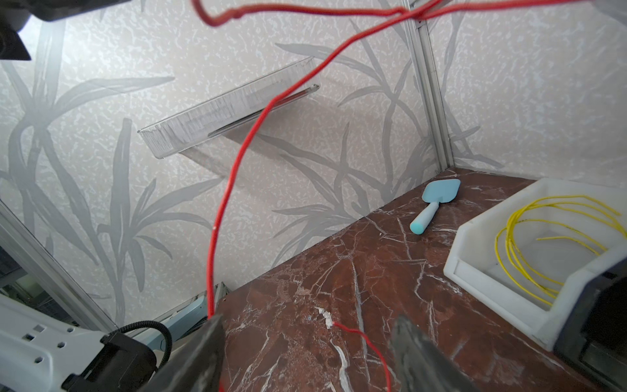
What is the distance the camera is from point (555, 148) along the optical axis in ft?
1.35

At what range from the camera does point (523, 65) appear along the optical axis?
40.3cm

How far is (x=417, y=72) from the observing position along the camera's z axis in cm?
59.3

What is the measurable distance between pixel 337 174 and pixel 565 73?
443mm

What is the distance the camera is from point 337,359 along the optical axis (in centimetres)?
30.4

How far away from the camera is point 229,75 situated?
1.684ft

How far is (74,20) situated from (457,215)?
83.9 cm

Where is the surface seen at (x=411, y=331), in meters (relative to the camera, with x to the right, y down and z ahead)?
(0.038, 0.044, 0.078)

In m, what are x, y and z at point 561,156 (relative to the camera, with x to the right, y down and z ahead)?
(0.477, -0.071, 0.410)

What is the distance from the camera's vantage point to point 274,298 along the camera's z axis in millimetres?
469

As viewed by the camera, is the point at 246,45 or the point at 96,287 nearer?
the point at 246,45

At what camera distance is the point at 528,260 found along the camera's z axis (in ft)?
0.98

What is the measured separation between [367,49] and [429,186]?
359 millimetres

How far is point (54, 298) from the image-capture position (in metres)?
0.52

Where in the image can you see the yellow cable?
[497,247]

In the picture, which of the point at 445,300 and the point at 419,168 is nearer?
the point at 445,300

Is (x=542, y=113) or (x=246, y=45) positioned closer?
(x=542, y=113)

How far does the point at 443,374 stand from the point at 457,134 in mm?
683
